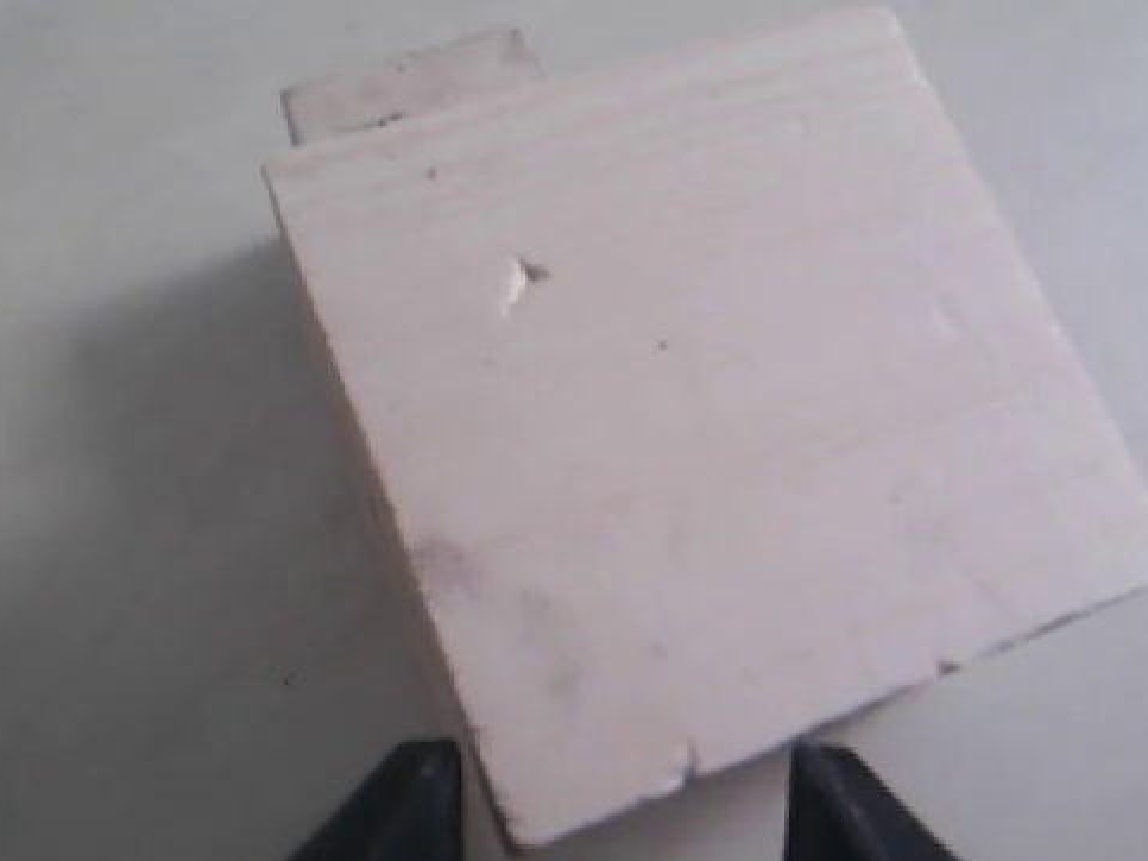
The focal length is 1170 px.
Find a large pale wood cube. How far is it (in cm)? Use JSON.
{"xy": [738, 438], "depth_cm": 12.9}
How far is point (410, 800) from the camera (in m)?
0.100
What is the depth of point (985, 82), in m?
0.244
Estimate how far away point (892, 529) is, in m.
0.129
